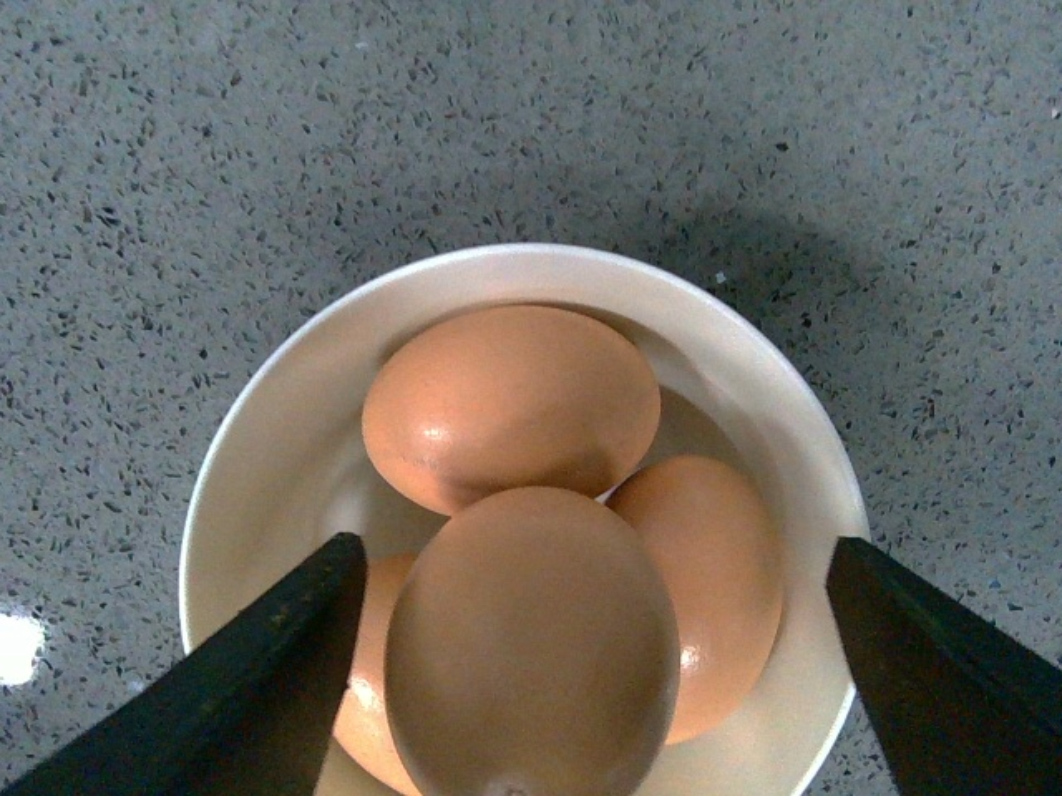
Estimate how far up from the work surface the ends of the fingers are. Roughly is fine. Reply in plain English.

I'd estimate 0.06 meters.

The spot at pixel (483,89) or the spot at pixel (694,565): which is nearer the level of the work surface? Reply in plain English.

The spot at pixel (483,89) is lower.

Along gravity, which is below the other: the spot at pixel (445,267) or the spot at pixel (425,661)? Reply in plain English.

It's the spot at pixel (445,267).

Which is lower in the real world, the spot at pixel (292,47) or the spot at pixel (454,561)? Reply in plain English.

It's the spot at pixel (292,47).

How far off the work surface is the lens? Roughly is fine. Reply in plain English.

It's 0.16 meters up.

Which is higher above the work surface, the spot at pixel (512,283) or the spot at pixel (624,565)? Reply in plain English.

It's the spot at pixel (624,565).

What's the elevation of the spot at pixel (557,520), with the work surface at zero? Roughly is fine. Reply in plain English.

It's 0.07 meters up.

